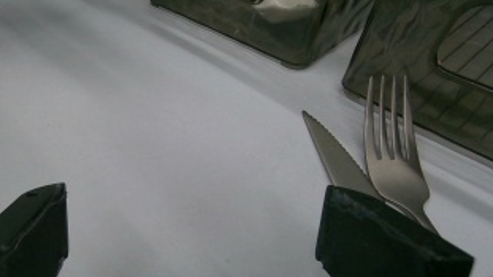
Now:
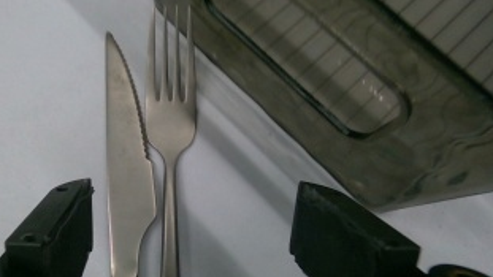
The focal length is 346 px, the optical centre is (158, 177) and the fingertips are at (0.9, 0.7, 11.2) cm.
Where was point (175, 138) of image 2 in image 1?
[411, 191]
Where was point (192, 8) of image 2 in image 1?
[409, 82]
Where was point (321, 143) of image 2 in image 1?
out of view
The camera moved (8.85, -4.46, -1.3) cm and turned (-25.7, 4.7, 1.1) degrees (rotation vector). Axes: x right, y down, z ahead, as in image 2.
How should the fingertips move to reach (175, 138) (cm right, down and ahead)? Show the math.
In image 1: (411, 191)
Lens distortion: small
Corrected for the turn = (411, 191) rotated by (25.7, -4.7, -1.1) degrees = (388, 26)
Disparity in x = 388 - 175 = 213 px
Pixels from centre = 388 - 158 = 230 px
Depth = (focal length * move right - pixels from centre * move ahead) / disparity = (346 * 8.85 - 230 * (-1.3)) / 213 = (3062.1 - (-299)) / 213 = 3361.1 / 213 = 15.8 cm
Right of the camera = (x - centre x) * depth / focal length = (175 - 158) * 15.8 / 346 = 0.8 cm
Down from the camera = (y - centre y) * depth / focal length = (138 - 177) * 15.8 / 346 = -1.8 cm
From the fingertips = (right, down, depth) - fingertips = (0.8, -1.8, 15.8) - (0.9, 0.7, 11.2) = (-0.1, -2.5, 4.6) cm
If I closed now, would that point be between the fingertips? no
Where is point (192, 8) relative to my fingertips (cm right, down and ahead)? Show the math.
In image 1: (409, 82)
Lens distortion: small
Corrected for the turn = (409, 82) rotated by (25.7, -4.7, -1.1) degrees = (424, -116)
Disparity in x = 424 - 192 = 232 px
Pixels from centre = 424 - 158 = 266 px
Depth = (focal length * move right - pixels from centre * move ahead) / disparity = (346 * 8.85 - 266 * (-1.3)) / 232 = (3062.1 - (-345.8)) / 232 = 3407.9 / 232 = 14.7 cm
Right of the camera = (x - centre x) * depth / focal length = (192 - 158) * 14.7 / 346 = 1.4 cm
Down from the camera = (y - centre y) * depth / focal length = (8 - 177) * 14.7 / 346 = -7.2 cm
From the fingertips = (right, down, depth) - fingertips = (1.4, -7.2, 14.7) - (0.9, 0.7, 11.2) = (0.5, -7.9, 3.5) cm
If I closed now, would that point be between the fingertips? no
